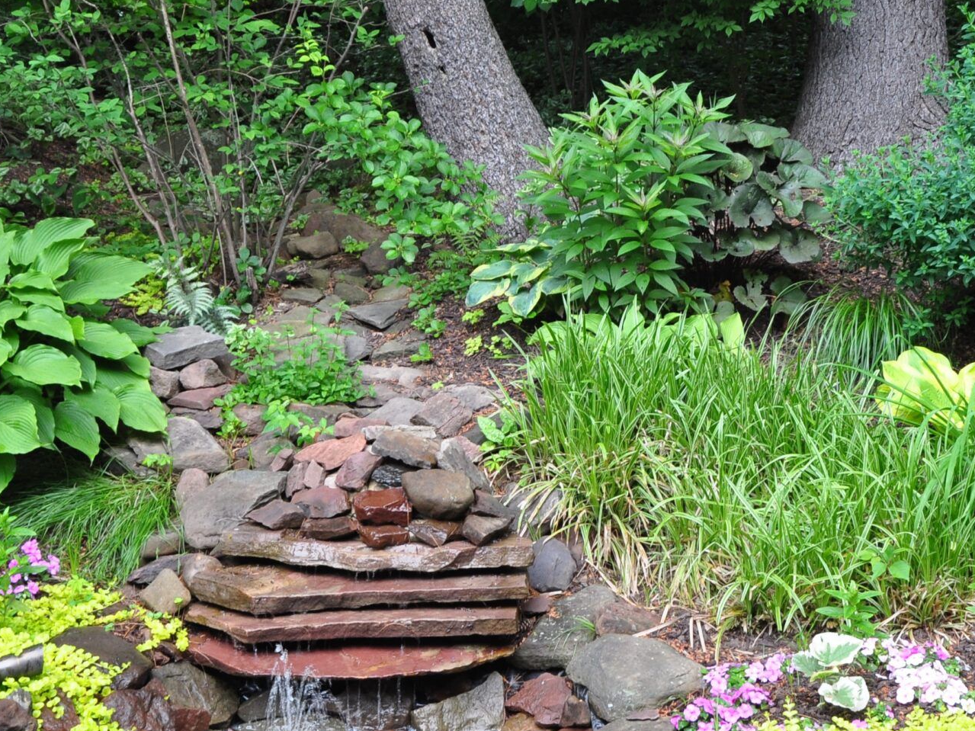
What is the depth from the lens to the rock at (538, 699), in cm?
366.6
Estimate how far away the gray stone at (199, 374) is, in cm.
493.4
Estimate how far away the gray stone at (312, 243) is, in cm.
622.3
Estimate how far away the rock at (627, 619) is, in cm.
375.4
